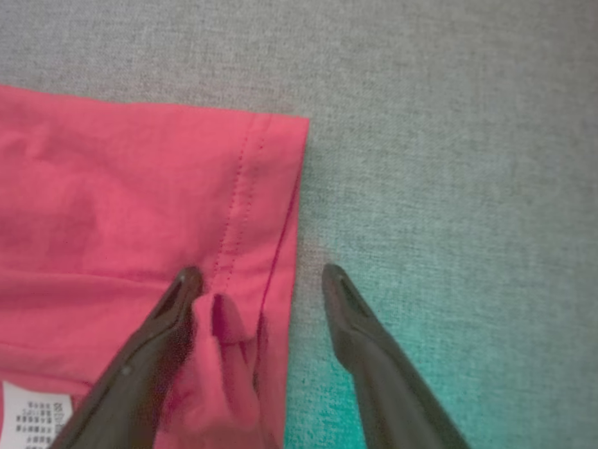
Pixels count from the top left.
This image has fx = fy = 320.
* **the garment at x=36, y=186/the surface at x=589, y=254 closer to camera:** the garment at x=36, y=186
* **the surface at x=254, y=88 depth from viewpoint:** 4.6 inches
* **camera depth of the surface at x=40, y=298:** 3.3 inches
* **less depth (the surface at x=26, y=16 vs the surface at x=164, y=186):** the surface at x=164, y=186
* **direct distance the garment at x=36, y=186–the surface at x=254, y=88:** 3.2 inches
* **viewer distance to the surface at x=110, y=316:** 3.4 inches
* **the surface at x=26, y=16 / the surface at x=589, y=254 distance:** 9.0 inches
